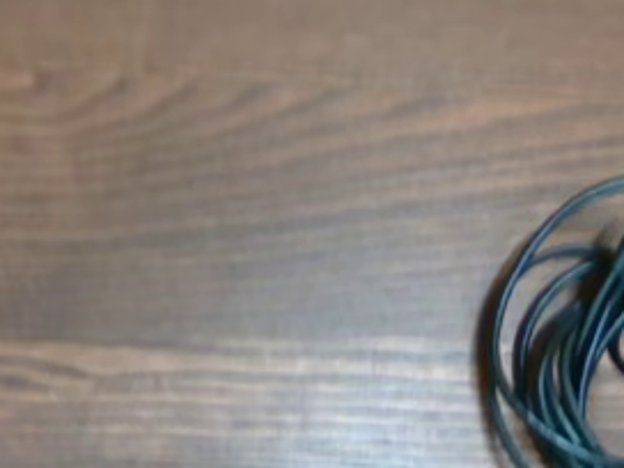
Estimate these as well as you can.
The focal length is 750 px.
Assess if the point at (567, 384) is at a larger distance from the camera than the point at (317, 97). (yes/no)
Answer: No
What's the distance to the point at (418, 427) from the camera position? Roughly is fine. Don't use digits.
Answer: Two hundred eighty-four millimetres
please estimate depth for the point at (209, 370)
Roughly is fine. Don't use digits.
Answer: Two hundred eighty-five millimetres
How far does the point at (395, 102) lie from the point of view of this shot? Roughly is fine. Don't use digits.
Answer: Three hundred forty-seven millimetres
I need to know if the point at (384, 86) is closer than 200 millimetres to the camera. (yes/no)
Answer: No
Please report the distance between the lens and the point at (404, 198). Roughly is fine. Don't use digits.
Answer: Three hundred twenty-five millimetres
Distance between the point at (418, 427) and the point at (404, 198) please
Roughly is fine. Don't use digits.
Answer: Ninety-seven millimetres
